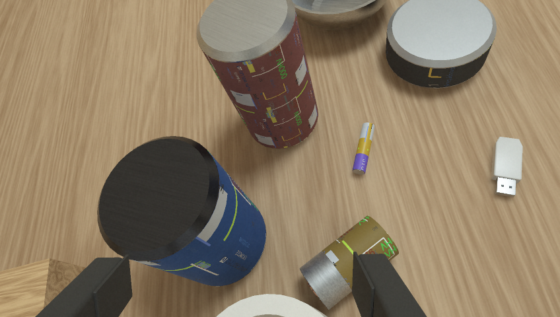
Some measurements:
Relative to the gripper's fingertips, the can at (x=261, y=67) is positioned 0.3 centimeters to the right, 6.9 centimeters up and 12.7 centimeters forward.
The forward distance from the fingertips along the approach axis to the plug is 15.0 centimeters.
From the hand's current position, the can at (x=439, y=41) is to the right.
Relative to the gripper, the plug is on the right.
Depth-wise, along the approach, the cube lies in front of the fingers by 12.7 centimeters.
